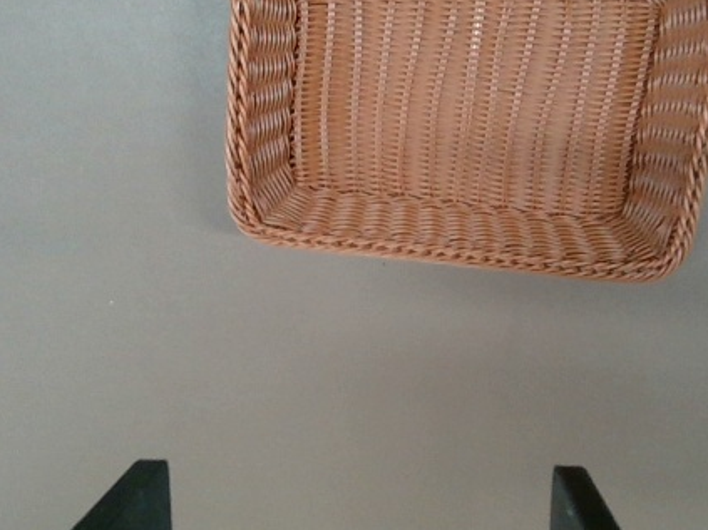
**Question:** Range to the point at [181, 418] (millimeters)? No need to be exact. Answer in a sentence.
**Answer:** It's 609 mm away.

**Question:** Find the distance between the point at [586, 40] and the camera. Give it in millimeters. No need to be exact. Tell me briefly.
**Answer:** Depth: 483 mm.

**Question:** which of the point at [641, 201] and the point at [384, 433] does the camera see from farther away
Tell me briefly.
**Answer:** the point at [384, 433]

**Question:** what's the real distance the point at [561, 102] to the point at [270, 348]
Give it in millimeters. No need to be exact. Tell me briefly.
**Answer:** ~323 mm

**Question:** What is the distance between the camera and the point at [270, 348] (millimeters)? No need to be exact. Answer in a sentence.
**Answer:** It's about 584 mm away.

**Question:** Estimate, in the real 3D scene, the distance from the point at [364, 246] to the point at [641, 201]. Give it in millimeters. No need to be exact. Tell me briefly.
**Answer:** Just about 225 mm.

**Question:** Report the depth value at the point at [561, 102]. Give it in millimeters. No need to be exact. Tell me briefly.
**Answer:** Around 498 mm.

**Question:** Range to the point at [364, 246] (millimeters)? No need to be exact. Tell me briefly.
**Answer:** 487 mm, roughly.

